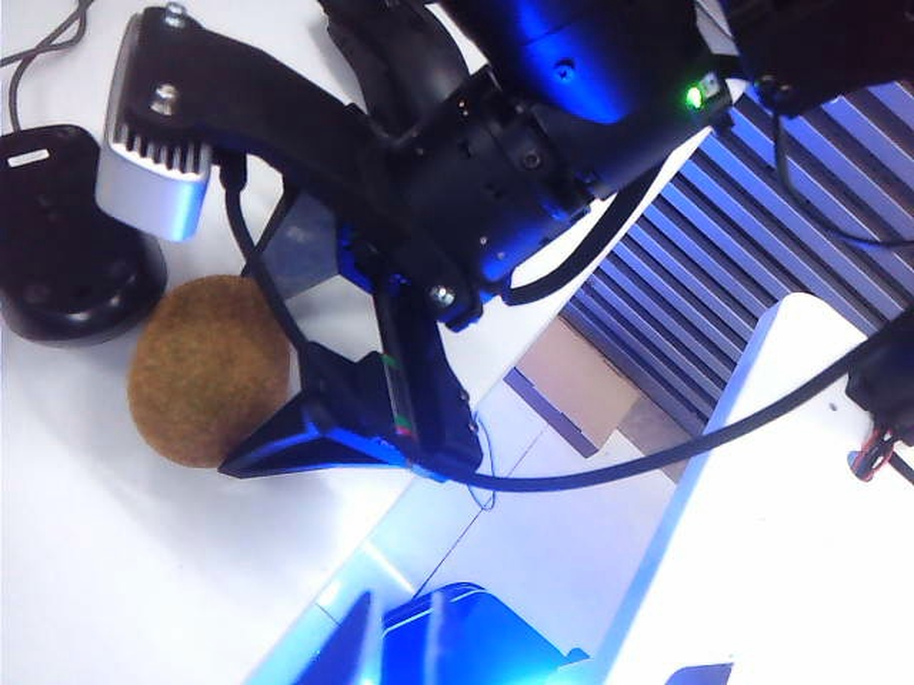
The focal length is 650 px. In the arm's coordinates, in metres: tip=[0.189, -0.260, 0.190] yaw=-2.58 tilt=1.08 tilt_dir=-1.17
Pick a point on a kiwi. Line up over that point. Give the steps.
Kiwi: at (206, 373)
Where the gripper would land: (295, 681)
Error right in the picture ≈ -0.049 m
Error up in the picture ≈ 0.086 m
Picture right, in the arm's axes = (cos(yaw), sin(yaw)) = (cos(-2.58), sin(-2.58)) = (-0.846, -0.533)
Picture up, in the arm's axes = (-sin(yaw), cos(yaw)) = (0.533, -0.846)
Move = error right × picture right + error up × picture up = -0.049 × (-0.846, -0.533) + 0.086 × (0.533, -0.846) = (0.087, -0.047) m
Target = tip + move = (0.189, -0.260) + (0.087, -0.047) = (0.276, -0.307) m
Length of the move = √(0.087² + (-0.047)²) = 0.099 m
Lined up before moving (within 0.02 m)? 0.099 ≥ 0.02, so no
